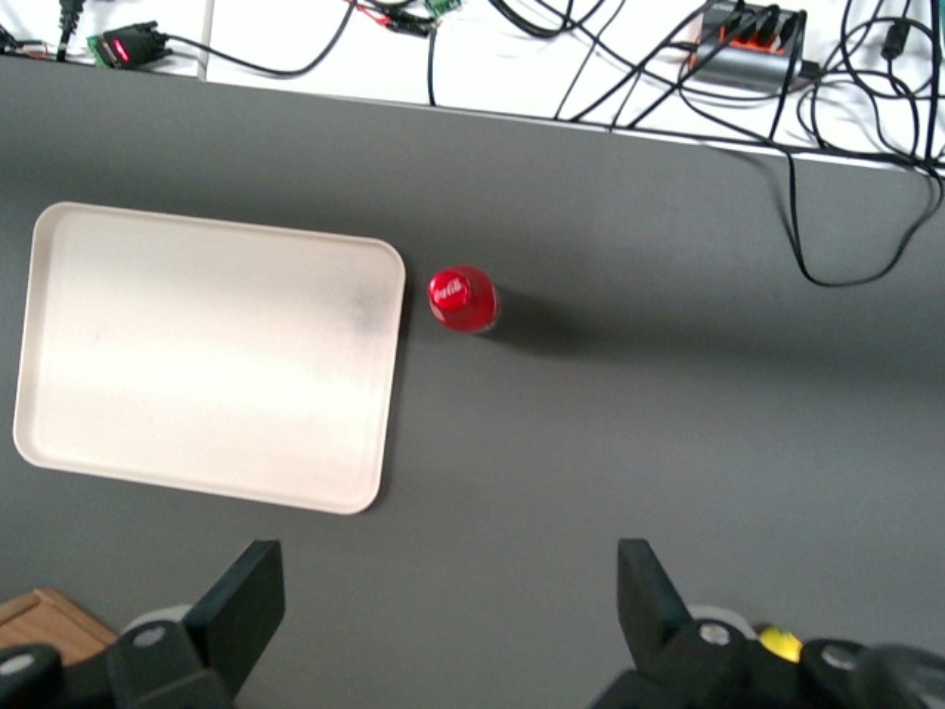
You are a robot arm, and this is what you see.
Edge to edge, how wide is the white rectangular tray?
Around 27.0 cm, I'd say.
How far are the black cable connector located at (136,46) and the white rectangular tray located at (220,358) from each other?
Roughly 31.6 cm in a straight line.
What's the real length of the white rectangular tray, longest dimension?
38.0 cm or so.
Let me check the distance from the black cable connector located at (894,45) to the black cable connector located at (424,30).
Roughly 43.6 cm.
